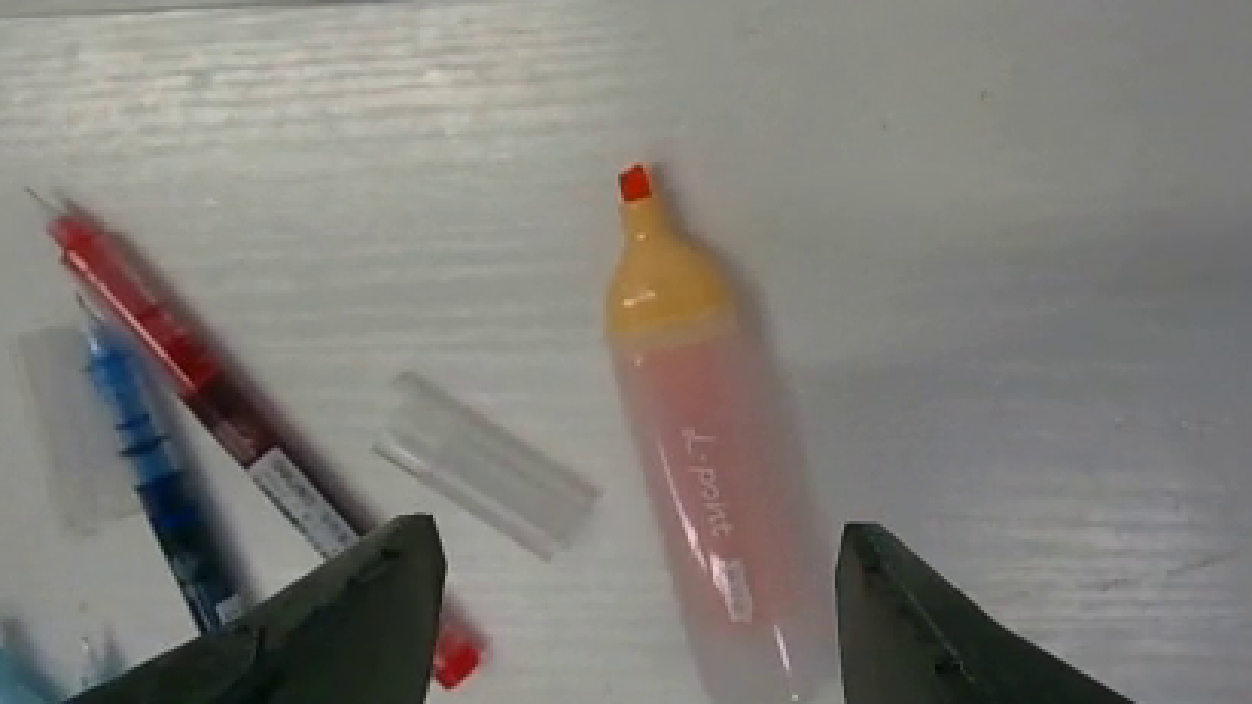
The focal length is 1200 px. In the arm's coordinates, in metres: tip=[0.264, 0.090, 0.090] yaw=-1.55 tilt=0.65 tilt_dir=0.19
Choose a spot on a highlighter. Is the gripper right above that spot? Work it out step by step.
Highlighter: at (708, 422)
Spot straight below the gripper: (695, 421)
Error right in the image ≈ 0.002 m
Error up in the image ≈ 0.000 m
Image right, in the arm's axes = (cos(yaw), sin(yaw)) = (cos(-1.55), sin(-1.55)) = (0.021, -1.000)
Image up, in the arm's axes = (-sin(yaw), cos(yaw)) = (1.000, 0.021)
Move = error right × image right + error up × image up = 0.002 × (0.021, -1.000) + 0.000 × (1.000, 0.021) = (0.000, -0.002) m
Target = tip + move = (0.264, 0.090) + (0.000, -0.002) = (0.264, 0.088) m
Distance to move = √(0.000² + (-0.002)²) = 0.002 m
Lined up (within 0.02 m)? 0.002 < 0.02, so yes
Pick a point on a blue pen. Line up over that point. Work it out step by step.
Blue pen: at (175, 510)
Spot straight below the gripper: (695, 421)
Error right in the image ≈ -0.102 m
Error up in the image ≈ -0.023 m
Image right, in the arm's axes = (cos(yaw), sin(yaw)) = (cos(-1.55), sin(-1.55)) = (0.021, -1.000)
Image up, in the arm's axes = (-sin(yaw), cos(yaw)) = (1.000, 0.021)
Move = error right × image right + error up × image up = -0.102 × (0.021, -1.000) + (-0.023) × (1.000, 0.021) = (-0.025, 0.102) m
Target = tip + move = (0.264, 0.090) + (-0.025, 0.102) = (0.239, 0.192) m
Distance to move = √((-0.025)² + 0.102²) = 0.105 m
Already lined up (within 0.02 m)? 0.105 ≥ 0.02, so no
